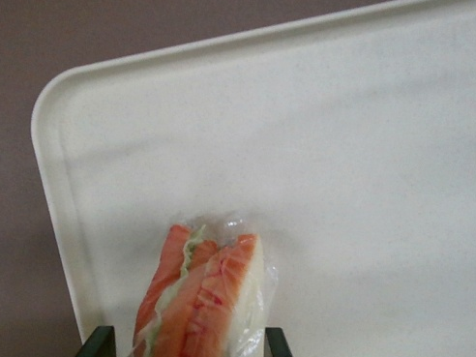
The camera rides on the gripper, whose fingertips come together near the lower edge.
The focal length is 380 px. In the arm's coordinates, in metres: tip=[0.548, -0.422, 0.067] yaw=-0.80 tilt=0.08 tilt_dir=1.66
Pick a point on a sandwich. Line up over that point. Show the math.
Sandwich: pixel (193, 343)
Spot straight below the gripper: (191, 341)
Error right in the image ≈ 0.002 m
Error up in the image ≈ 0.005 m
Image right, in the arm's axes = (cos(yaw), sin(yaw)) = (cos(-0.80), sin(-0.80)) = (0.697, -0.717)
Image up, in the arm's axes = (-sin(yaw), cos(yaw)) = (0.717, 0.697)
Move = error right * image right + error up * image up = 0.002 * (0.697, -0.717) + 0.005 * (0.717, 0.697) = (0.005, 0.002) m
Goal = tip + move = (0.548, -0.422) + (0.005, 0.002) = (0.553, -0.420) m
Distance to move = sqrt(0.005^2 + 0.002^2) = 0.005 m
Already lined up (within 0.02 m)? 0.005 < 0.02, so yes
